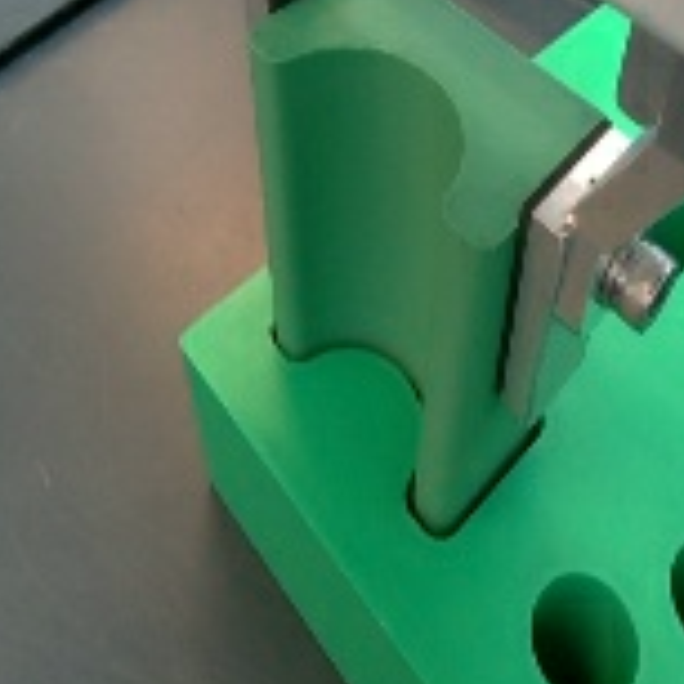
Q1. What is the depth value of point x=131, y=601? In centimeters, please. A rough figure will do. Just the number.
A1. 20

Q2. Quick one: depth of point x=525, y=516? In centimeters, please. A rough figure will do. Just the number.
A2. 15

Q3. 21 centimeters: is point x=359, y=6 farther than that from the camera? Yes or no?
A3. No

